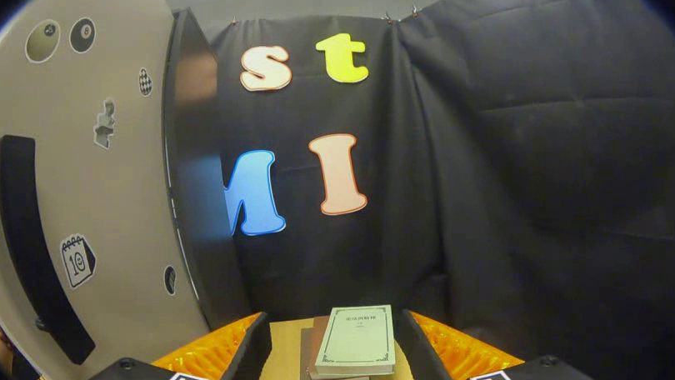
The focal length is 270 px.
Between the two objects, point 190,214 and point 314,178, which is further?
point 314,178

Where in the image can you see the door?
(82, 175)

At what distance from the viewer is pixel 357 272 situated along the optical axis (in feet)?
2.923

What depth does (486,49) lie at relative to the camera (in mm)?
678

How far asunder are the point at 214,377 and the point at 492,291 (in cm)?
88.8

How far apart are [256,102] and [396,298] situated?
927 millimetres

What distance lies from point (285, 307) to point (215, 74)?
0.878 meters

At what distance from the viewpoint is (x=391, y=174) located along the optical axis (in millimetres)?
893

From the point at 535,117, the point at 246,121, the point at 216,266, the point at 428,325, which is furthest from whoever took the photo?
the point at 246,121

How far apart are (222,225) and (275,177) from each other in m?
0.295

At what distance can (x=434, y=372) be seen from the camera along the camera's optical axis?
0.078 metres

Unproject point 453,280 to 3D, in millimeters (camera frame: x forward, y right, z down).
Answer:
(792, 394, 340)

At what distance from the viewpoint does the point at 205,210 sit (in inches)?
18.57

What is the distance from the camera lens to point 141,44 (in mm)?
240

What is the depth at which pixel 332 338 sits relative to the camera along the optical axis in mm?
523

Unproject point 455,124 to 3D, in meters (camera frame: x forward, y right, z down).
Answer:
(0.811, 0.393, -0.253)

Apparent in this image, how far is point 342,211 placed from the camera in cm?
87.6

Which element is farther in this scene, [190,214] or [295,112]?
[295,112]
